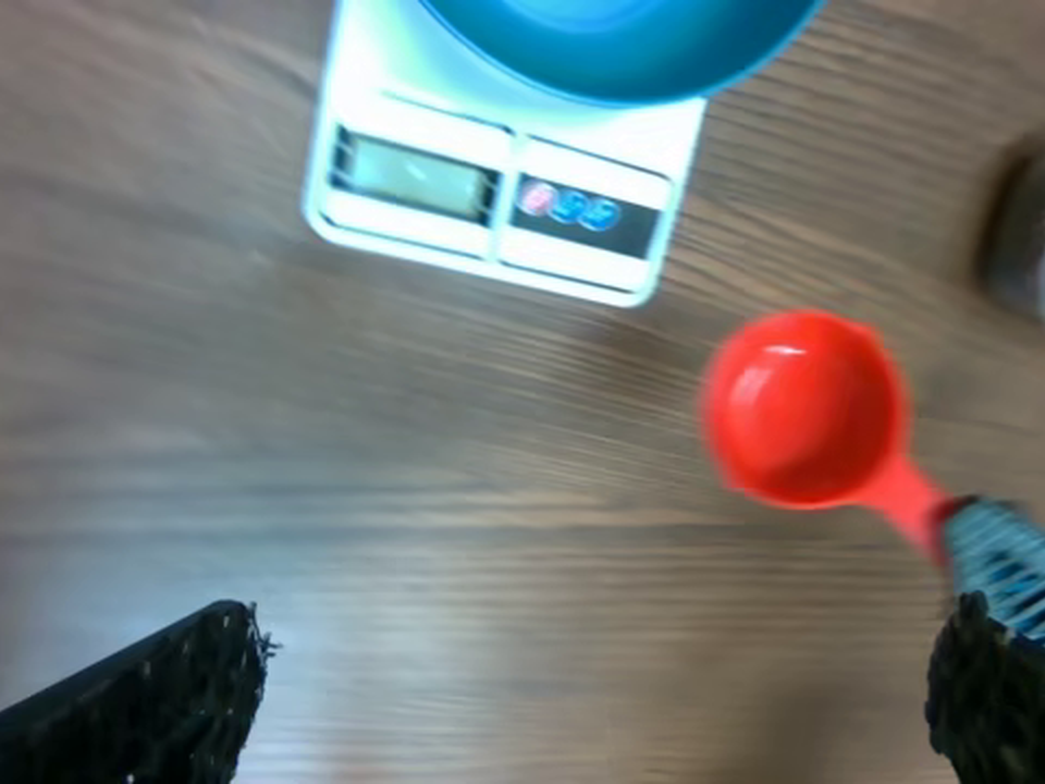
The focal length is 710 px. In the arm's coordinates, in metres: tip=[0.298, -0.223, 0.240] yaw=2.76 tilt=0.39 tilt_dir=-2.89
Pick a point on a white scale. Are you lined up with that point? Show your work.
White scale: pixel (486, 177)
Spot straight below the gripper: (437, 347)
Offset right in the picture ≈ 0.022 m
Offset up in the picture ≈ 0.074 m
Picture right, in the arm's axes = (cos(yaw), sin(yaw)) = (cos(2.76), sin(2.76)) = (-0.928, 0.372)
Picture up, in the arm's axes = (-sin(yaw), cos(yaw)) = (-0.372, -0.928)
Move = offset right * picture right + offset up * picture up = 0.022 * (-0.928, 0.372) + 0.074 * (-0.372, -0.928) = (-0.048, -0.060) m
Target = tip + move = (0.298, -0.223) + (-0.048, -0.060) = (0.250, -0.283) m
Distance to move = sqrt((-0.048)^2 + (-0.060)^2) = 0.077 m
Lined up (within 0.02 m)? 0.077 >= 0.02, so no
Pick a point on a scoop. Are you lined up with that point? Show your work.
Scoop: pixel (806, 410)
Spot straight below the gripper: (437, 347)
Offset right in the picture ≈ 0.115 m
Offset up in the picture ≈ -0.007 m
Picture right, in the arm's axes = (cos(yaw), sin(yaw)) = (cos(2.76), sin(2.76)) = (-0.928, 0.372)
Picture up, in the arm's axes = (-sin(yaw), cos(yaw)) = (-0.372, -0.928)
Move = offset right * picture right + offset up * picture up = 0.115 * (-0.928, 0.372) + (-0.007) * (-0.372, -0.928) = (-0.104, 0.049) m
Target = tip + move = (0.298, -0.223) + (-0.104, 0.049) = (0.194, -0.174) m
Distance to move = sqrt((-0.104)^2 + 0.049^2) = 0.115 m
Lined up (within 0.02 m)? 0.115 >= 0.02, so no
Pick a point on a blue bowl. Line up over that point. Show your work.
Blue bowl: pixel (617, 53)
Spot straight below the gripper: (437, 347)
Offset right in the picture ≈ 0.070 m
Offset up in the picture ≈ 0.122 m
Picture right, in the arm's axes = (cos(yaw), sin(yaw)) = (cos(2.76), sin(2.76)) = (-0.928, 0.372)
Picture up, in the arm's axes = (-sin(yaw), cos(yaw)) = (-0.372, -0.928)
Move = offset right * picture right + offset up * picture up = 0.070 * (-0.928, 0.372) + 0.122 * (-0.372, -0.928) = (-0.110, -0.087) m
Target = tip + move = (0.298, -0.223) + (-0.110, -0.087) = (0.188, -0.310) m
Distance to move = sqrt((-0.110)^2 + (-0.087)^2) = 0.140 m
Already lined up (within 0.02 m)? 0.140 >= 0.02, so no
